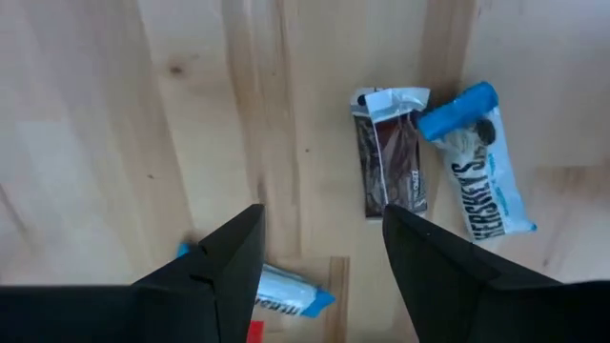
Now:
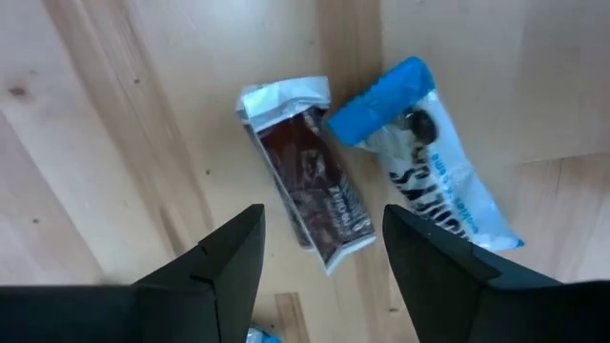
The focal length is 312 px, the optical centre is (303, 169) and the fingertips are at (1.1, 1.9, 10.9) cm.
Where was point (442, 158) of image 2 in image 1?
[494, 156]
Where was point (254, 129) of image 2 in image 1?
[372, 121]
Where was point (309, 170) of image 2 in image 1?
[401, 155]
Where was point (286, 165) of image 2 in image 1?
[385, 150]
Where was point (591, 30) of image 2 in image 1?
out of view
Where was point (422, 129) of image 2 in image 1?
[487, 133]
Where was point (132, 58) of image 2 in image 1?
[276, 55]
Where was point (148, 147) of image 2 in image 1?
[265, 125]
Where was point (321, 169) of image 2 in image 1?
[409, 155]
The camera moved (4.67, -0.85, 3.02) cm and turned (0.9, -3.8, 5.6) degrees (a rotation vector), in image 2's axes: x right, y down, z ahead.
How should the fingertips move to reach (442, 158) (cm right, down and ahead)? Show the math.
Same point in image 1: (494, 156)
Lens distortion: small
Corrected for the turn = (494, 156) rotated by (-0.9, 3.8, -5.6) degrees = (521, 140)
Parallax in x = 521 - 442 = 79 px
Pixels from centre = 521 - 303 = 218 px
Depth = (focal length * move right - pixels from centre * move ahead) / parallax = (312 * 4.67 - 218 * 3.02) / 79 = (1457.04 - 658.36) / 79 = 798.68 / 79 = 10.1 cm
Right of the camera = (x - centre x) * depth / focal length = (442 - 303) * 10.1 / 312 = 4.5 cm
Down from the camera = (y - centre y) * depth / focal length = (158 - 169) * 10.1 / 312 = -0.4 cm
From the fingertips = (right, down, depth) - fingertips = (4.5, -0.4, 10.1) - (1.1, 1.9, 10.9) = (3.4, -2.3, -0.8) cm
If I closed now, would that point be between the fingertips? no
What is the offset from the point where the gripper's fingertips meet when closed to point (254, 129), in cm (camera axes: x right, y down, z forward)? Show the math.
Same point in image 1: (372, 121)
Lens distortion: small
Corrected for the turn = (372, 121) rotated by (-0.9, 3.8, -5.6) degrees = (389, 118)
Parallax in x = 389 - 254 = 135 px
Pixels from centre = 389 - 303 = 86 px
Depth = (focal length * move right - pixels from centre * move ahead) / parallax = (312 * 4.67 - 86 * 3.02) / 135 = (1457.04 - 259.72) / 135 = 1197.32 / 135 = 8.9 cm
Right of the camera = (x - centre x) * depth / focal length = (254 - 303) * 8.9 / 312 = -1.4 cm
Down from the camera = (y - centre y) * depth / focal length = (129 - 169) * 8.9 / 312 = -1.1 cm
From the fingertips = (right, down, depth) - fingertips = (-1.4, -1.1, 8.9) - (1.1, 1.9, 10.9) = (-2.5, -3.0, -2.0) cm
If I closed now, would that point be between the fingertips? no
